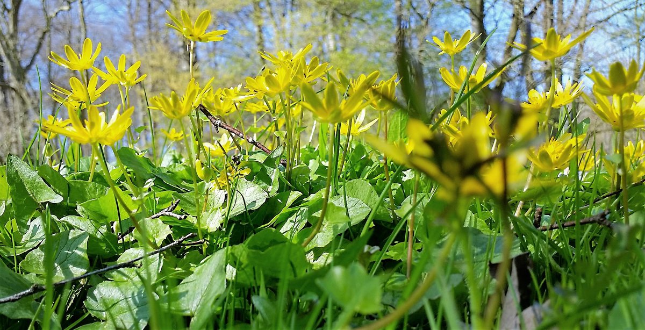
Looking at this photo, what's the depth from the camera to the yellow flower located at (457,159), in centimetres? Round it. About 12 centimetres.
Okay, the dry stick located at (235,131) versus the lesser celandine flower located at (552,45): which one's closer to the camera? Closer: the lesser celandine flower
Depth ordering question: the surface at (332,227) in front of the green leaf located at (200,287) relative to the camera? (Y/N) N
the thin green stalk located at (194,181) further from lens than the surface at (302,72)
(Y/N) N
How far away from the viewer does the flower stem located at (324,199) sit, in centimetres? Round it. Estimated at 20 centimetres.
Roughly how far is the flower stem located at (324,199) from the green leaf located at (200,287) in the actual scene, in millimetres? About 54 millimetres apart.
